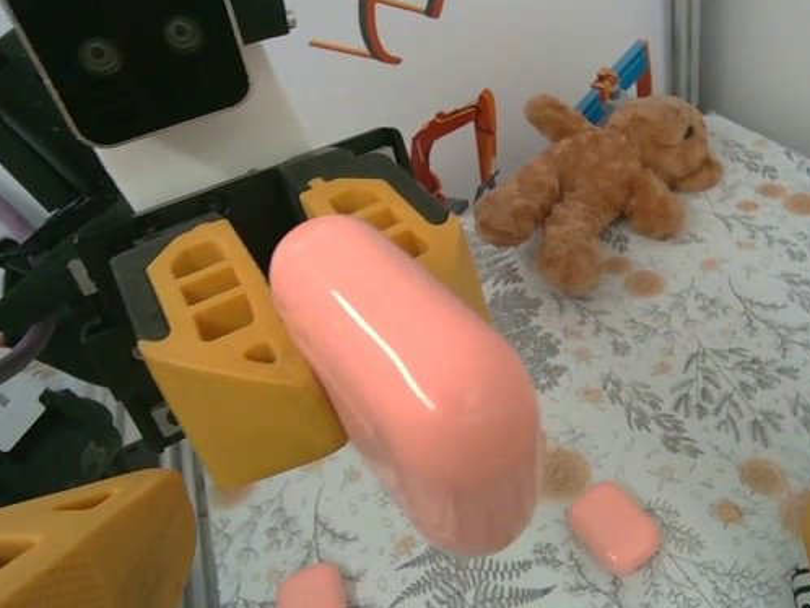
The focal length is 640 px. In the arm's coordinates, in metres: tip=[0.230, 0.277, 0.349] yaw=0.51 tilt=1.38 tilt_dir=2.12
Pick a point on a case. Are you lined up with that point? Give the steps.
Case: at (409, 377)
Where the gripper would land if it went straight down: (500, 502)
Gap right in the picture ≈ -0.009 m
Gap up in the picture ≈ 0.007 m
Picture right, in the arm's axes = (cos(yaw), sin(yaw)) = (cos(0.51), sin(0.51)) = (0.873, 0.488)
Picture up, in the arm's axes = (-sin(yaw), cos(yaw)) = (-0.488, 0.873)
Move = gap right · picture right + gap up · picture up = -0.009 · (0.873, 0.488) + 0.007 · (-0.488, 0.873) = (-0.011, 0.002) m
New position = tip + move = (0.230, 0.277) + (-0.011, 0.002) = (0.219, 0.279) m
Length of the move = √((-0.011)² + 0.002²) = 0.011 m
Lined up (within 0.02 m)? 0.011 < 0.02, so yes
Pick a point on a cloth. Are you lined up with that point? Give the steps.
Cloth: at (719, 566)
Where the gripper would land if it went straight down: (500, 502)
Gap right in the picture ≈ 0.086 m
Gap up in the picture ≈ 0.155 m, ignoring height (the point only appears below the landing spot because of the viewpoint)
Picture right, in the arm's axes = (cos(yaw), sin(yaw)) = (cos(0.51), sin(0.51)) = (0.873, 0.488)
Picture up, in the arm's axes = (-sin(yaw), cos(yaw)) = (-0.488, 0.873)
Move = gap right · picture right + gap up · picture up = 0.086 · (0.873, 0.488) + 0.155 · (-0.488, 0.873) = (-0.001, 0.177) m
New position = tip + move = (0.230, 0.277) + (-0.001, 0.177) = (0.229, 0.454) m
Length of the move = √((-0.001)² + 0.177²) = 0.177 m
Lined up (within 0.02 m)? 0.177 ≥ 0.02, so no
